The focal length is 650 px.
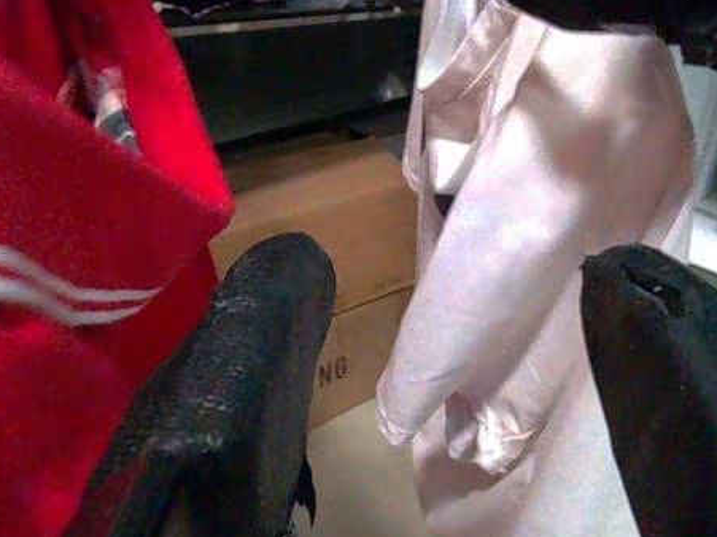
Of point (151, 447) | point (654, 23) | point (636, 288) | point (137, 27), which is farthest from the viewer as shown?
point (137, 27)

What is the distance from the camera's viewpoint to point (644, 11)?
182 millimetres

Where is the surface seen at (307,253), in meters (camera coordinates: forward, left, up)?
(0.097, 0.007, 0.002)

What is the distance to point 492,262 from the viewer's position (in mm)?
312

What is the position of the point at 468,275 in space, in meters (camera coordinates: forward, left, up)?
(0.323, -0.055, -0.004)

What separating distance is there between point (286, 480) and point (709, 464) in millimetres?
45

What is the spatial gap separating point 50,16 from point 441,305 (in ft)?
0.725

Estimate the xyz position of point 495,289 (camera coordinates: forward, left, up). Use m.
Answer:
(0.317, -0.067, -0.011)

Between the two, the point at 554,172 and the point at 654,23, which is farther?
the point at 554,172

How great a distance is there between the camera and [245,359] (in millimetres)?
68

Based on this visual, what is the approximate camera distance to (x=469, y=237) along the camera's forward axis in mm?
317

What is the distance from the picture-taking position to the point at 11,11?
0.860 ft

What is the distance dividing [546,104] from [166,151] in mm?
165

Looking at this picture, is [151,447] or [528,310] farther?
[528,310]

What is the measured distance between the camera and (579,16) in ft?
0.672

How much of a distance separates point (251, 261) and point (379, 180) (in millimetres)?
892

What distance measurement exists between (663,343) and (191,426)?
5.2 centimetres

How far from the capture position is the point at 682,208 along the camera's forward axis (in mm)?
270

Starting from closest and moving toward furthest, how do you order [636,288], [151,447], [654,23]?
[151,447]
[636,288]
[654,23]

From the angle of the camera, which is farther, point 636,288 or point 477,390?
point 477,390

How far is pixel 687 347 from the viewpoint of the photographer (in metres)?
0.070

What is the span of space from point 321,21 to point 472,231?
1.954 ft

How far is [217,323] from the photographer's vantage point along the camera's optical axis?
7.4 cm
